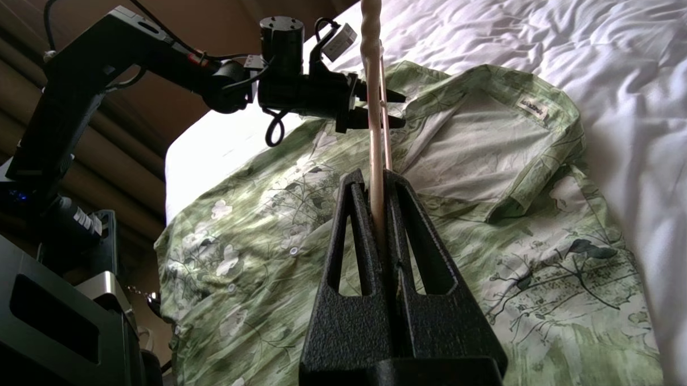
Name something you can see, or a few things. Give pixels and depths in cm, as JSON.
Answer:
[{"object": "small white neck label", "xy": [530, 107], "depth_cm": 45.5}, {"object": "shirt", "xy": [467, 244], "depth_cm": 39.5}]

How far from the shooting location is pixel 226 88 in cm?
47.9

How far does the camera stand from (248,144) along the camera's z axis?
0.73 m

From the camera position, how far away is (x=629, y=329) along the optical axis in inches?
11.03

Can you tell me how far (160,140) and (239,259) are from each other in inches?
49.18

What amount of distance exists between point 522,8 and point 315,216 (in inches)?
18.76

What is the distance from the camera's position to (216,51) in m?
1.53

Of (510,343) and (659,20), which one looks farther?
(659,20)

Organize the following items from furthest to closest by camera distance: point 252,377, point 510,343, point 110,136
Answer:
point 110,136 → point 252,377 → point 510,343

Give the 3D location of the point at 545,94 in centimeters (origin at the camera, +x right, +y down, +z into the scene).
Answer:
(24.4, -11.9, 43.9)

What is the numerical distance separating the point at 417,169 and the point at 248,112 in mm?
454

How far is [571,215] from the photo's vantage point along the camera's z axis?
1.142 ft

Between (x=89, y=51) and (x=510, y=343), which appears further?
(x=89, y=51)

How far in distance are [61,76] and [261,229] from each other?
1.108ft

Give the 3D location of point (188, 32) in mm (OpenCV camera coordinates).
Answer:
(-611, -634, 1456)

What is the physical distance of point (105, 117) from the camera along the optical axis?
4.701ft

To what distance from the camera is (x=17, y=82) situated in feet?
4.00

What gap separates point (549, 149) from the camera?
1.208 feet
